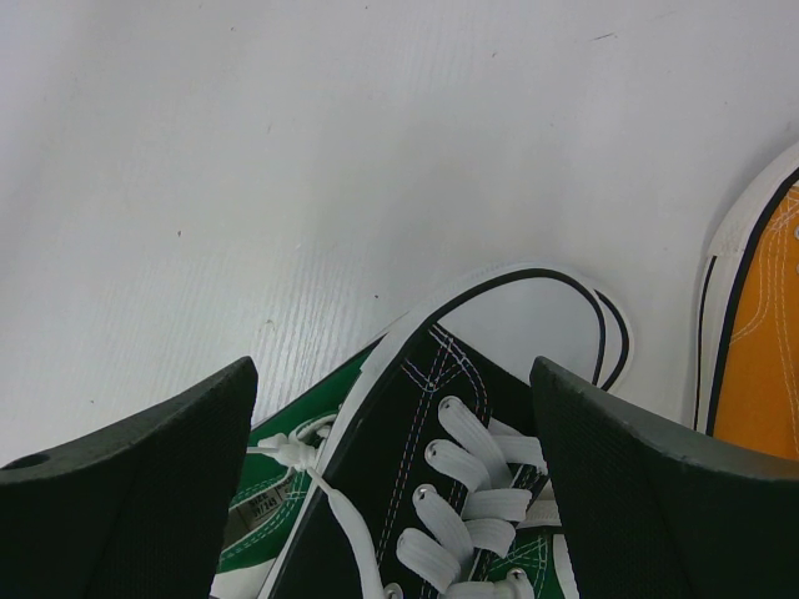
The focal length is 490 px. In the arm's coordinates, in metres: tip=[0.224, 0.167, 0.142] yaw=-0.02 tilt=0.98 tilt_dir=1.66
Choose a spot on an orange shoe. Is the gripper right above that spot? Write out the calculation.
Orange shoe: at (747, 368)
Going straight down, the gripper lands at: (410, 364)
Gap right in the image ≈ 0.151 m
Gap up in the image ≈ -0.005 m
Image right, in the arm's axes = (cos(yaw), sin(yaw)) = (cos(-0.02), sin(-0.02)) = (1.000, -0.020)
Image up, in the arm's axes = (-sin(yaw), cos(yaw)) = (0.020, 1.000)
Move = gap right × image right + gap up × image up = 0.151 × (1.000, -0.020) + (-0.005) × (0.020, 1.000) = (0.151, -0.008) m
New position = tip + move = (0.224, 0.167) + (0.151, -0.008) = (0.375, 0.159) m
Length of the move = √(0.151² + (-0.008)²) = 0.151 m
Lined up (within 0.02 m)? 0.151 ≥ 0.02, so no
